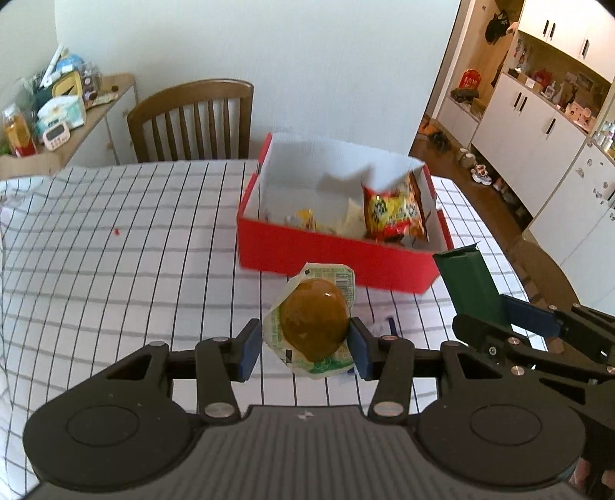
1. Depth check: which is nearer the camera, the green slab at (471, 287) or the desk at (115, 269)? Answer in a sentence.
The green slab sits closer.
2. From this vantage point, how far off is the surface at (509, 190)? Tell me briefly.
About 194 centimeters from the camera.
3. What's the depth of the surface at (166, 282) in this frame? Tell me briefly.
37 centimeters.
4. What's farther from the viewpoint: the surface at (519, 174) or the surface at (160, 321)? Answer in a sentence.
The surface at (519, 174) is the farther one.
